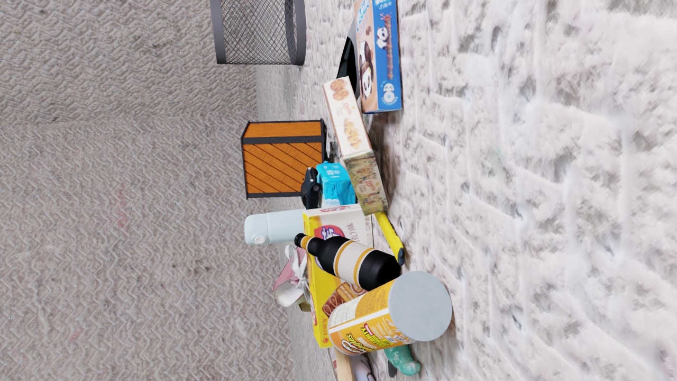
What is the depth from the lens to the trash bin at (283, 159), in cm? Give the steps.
Edge pixels: (242, 158), (326, 158)
Physical span across the line of sight ~ 18.8 cm
Span in pixels = 326 - 242 = 84 px
Focal length ~ 490 px
Distance from the camera = focal length * physical span / span in pixels = 490 * 18.8 / 84 = 109.7 cm
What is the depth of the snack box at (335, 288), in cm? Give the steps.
Edge pixels: (323, 208), (332, 346)
Physical span across the line of sight ~ 23.8 cm
Span in pixels = sqrt((332 - 323)**2 + (346 - 208)**2) = 138 px
Distance from the camera = focal length * physical span / span in pixels = 490 * 23.8 / 138 = 84.5 cm
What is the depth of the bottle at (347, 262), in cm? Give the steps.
Edge pixels: (294, 238), (398, 277)
Physical span across the line of sight ~ 16.5 cm
Span in pixels = sqrt((398 - 294)**2 + (277 - 238)**2) = 111 px
Distance from the camera = focal length * physical span / span in pixels = 490 * 16.5 / 111 = 72.8 cm
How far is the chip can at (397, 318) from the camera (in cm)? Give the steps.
Edge pixels: (328, 325), (451, 301)
Physical span across the line of sight ~ 15.8 cm
Span in pixels = sqrt((451 - 328)**2 + (325 - 301)**2) = 125 px
Distance from the camera = focal length * physical span / span in pixels = 490 * 15.8 / 125 = 61.9 cm
